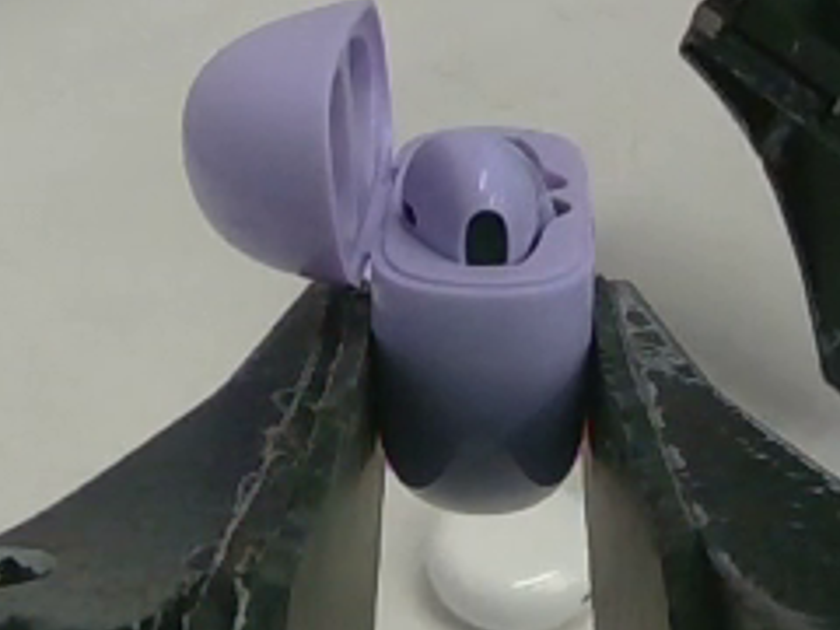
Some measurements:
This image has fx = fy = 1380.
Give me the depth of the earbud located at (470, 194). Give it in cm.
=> 12 centimeters.
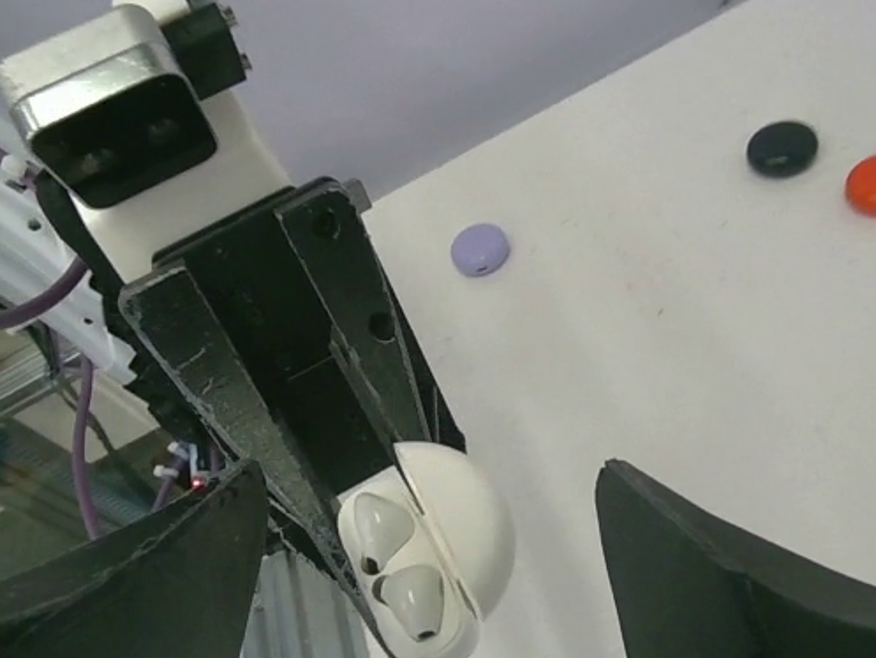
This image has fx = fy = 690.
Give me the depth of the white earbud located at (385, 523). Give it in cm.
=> 16 centimeters.
